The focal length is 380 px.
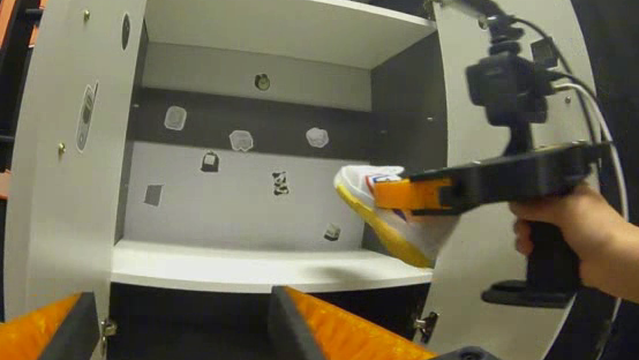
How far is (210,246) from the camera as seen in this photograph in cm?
63.8

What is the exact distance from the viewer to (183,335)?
61.9 centimetres

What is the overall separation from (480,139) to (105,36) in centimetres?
45.3

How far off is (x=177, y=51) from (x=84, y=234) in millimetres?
479

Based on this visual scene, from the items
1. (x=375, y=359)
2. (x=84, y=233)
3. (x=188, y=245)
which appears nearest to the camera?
(x=375, y=359)

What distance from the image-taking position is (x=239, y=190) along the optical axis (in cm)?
65.9

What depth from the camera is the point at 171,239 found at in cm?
62.6

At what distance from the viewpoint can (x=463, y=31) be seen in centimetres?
47.5

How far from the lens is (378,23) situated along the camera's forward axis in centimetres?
52.7

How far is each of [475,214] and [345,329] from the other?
0.392m

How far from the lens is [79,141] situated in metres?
0.193

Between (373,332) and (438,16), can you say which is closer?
(373,332)

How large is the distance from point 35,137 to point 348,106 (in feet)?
2.078

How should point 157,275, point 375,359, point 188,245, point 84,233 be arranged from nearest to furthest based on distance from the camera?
1. point 375,359
2. point 84,233
3. point 157,275
4. point 188,245

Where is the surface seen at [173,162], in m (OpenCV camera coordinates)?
(-0.254, -0.033, 0.609)

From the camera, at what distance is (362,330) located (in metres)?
0.127

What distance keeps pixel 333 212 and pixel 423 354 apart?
62.2cm

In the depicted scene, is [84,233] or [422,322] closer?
[84,233]

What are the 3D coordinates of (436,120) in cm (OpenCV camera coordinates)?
(18.8, -9.4, 55.4)

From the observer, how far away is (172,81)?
0.590m

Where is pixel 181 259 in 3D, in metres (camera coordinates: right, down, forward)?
(-0.194, 0.138, 0.509)

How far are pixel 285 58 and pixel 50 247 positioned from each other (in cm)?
59.3

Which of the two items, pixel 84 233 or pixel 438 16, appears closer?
pixel 84 233
